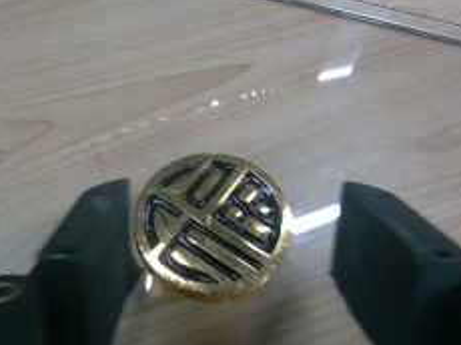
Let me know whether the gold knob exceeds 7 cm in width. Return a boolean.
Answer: false
